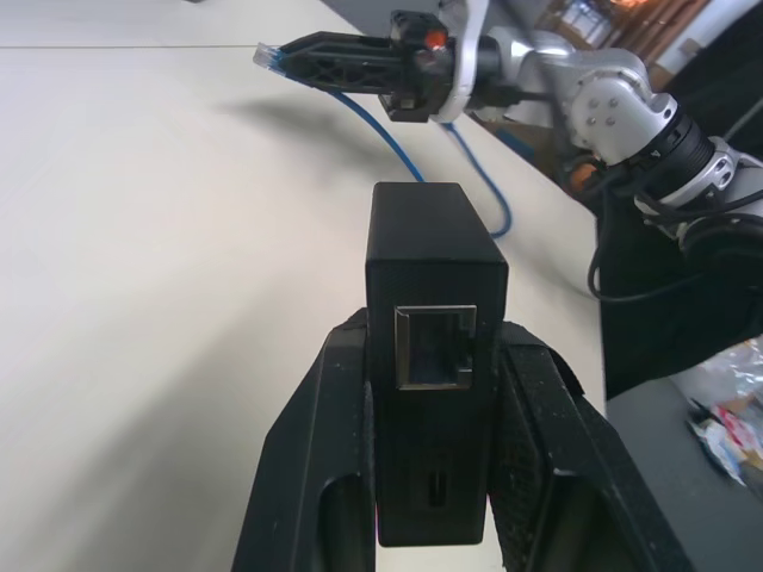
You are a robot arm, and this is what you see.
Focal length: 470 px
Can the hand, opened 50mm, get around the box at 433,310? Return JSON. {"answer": true}
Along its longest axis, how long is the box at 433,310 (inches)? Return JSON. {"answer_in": 2.9}
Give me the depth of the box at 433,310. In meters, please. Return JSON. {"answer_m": 0.071}
